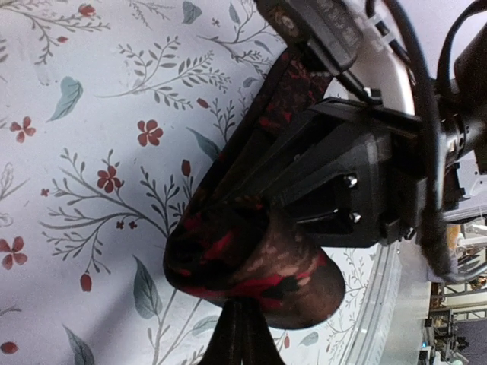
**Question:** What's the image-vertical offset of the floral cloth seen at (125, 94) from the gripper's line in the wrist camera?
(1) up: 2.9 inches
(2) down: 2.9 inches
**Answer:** 1

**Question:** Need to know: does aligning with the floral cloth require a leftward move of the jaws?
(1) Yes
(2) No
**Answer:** 1

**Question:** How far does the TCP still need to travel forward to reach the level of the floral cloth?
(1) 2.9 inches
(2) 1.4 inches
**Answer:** 1

